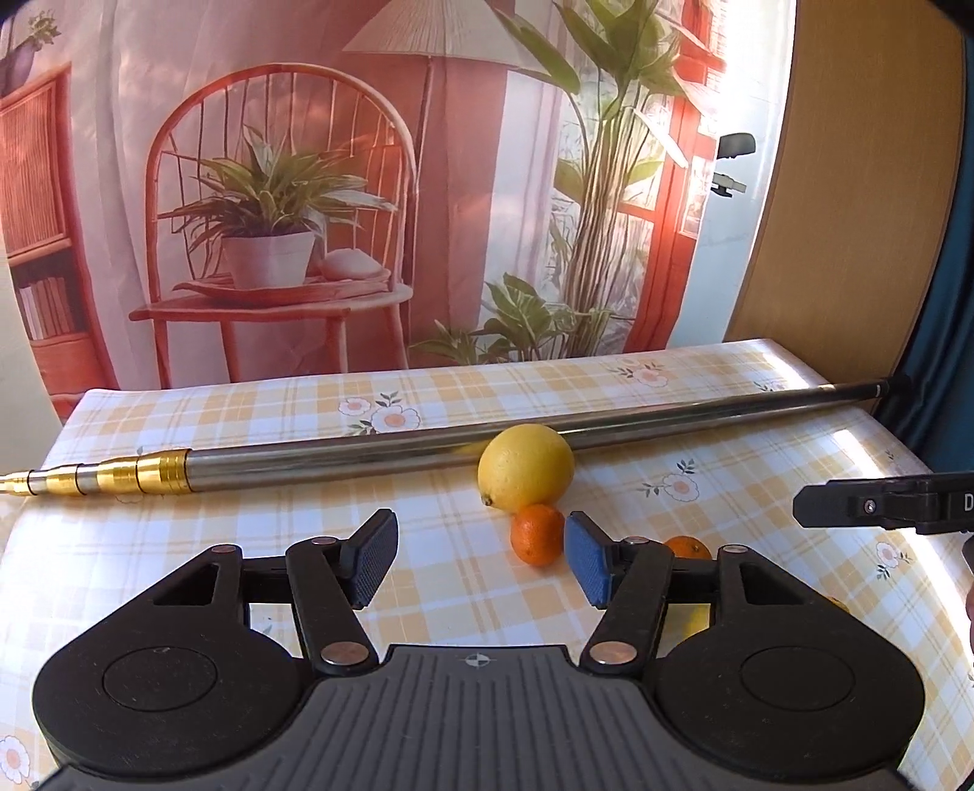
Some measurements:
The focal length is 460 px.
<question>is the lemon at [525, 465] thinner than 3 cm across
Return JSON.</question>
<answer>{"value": false}</answer>
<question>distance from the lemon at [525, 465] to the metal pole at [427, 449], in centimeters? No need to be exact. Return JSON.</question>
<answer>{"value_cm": 7}</answer>
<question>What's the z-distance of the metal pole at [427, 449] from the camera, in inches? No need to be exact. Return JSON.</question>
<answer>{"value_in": 12}</answer>
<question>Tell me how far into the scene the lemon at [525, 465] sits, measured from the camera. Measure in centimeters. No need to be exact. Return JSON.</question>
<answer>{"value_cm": 26}</answer>
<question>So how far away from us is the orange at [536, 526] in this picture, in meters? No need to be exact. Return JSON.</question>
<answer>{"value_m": 0.24}</answer>
